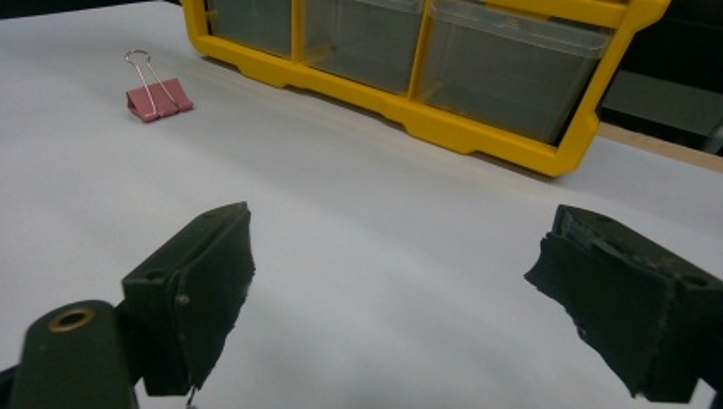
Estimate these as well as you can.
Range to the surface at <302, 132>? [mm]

approx. 301 mm

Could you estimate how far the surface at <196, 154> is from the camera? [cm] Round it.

approx. 26 cm

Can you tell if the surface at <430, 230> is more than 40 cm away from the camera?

no

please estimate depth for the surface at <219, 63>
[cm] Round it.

approx. 40 cm

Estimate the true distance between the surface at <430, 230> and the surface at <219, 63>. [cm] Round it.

approx. 31 cm

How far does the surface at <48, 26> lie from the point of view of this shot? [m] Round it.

approx. 0.43 m

